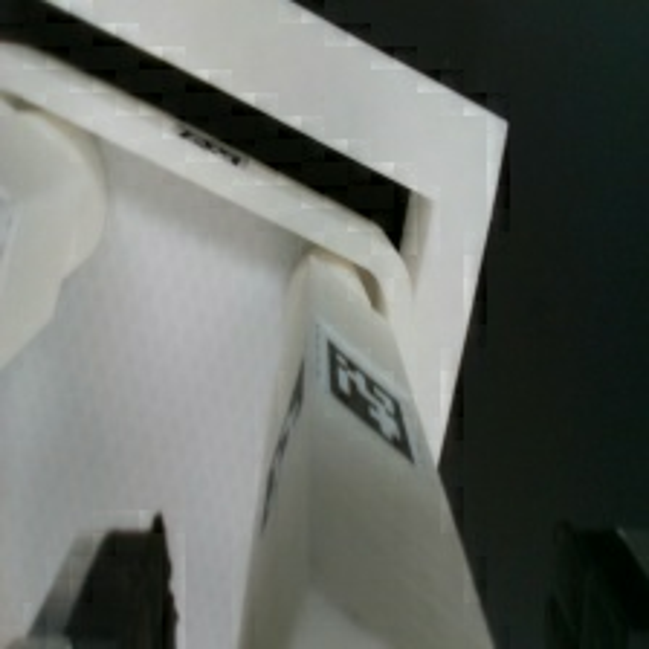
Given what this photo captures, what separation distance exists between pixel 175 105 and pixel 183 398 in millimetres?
65

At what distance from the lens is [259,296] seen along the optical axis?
0.182m

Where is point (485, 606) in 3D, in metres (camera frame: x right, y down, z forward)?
(0.073, 0.076, 0.215)

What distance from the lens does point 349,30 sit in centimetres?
17.1

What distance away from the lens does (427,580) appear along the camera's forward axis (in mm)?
67

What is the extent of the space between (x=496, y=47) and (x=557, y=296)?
0.213 feet

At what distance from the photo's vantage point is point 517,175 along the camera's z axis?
185mm

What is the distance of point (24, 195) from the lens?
0.384 ft

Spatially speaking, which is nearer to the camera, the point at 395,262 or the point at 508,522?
the point at 395,262

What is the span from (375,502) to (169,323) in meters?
0.129

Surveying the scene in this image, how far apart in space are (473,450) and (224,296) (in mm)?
114

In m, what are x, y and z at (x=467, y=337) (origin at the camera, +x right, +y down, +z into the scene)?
(0.059, 0.004, 0.194)

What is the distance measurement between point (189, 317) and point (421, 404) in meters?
0.092

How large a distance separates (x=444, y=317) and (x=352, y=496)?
0.100 m

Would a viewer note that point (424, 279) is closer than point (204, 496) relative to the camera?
Yes

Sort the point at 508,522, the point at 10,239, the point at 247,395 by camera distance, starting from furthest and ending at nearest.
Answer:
1. the point at 508,522
2. the point at 247,395
3. the point at 10,239

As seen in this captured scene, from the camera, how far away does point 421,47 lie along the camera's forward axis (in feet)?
0.572

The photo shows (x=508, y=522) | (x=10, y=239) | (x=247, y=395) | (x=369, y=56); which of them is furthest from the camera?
(x=508, y=522)

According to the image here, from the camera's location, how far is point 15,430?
18.2cm

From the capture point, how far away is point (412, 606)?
61 mm

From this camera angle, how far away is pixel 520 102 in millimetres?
181

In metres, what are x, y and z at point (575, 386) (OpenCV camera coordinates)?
(0.108, 0.017, 0.202)

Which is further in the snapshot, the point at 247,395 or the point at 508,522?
the point at 508,522
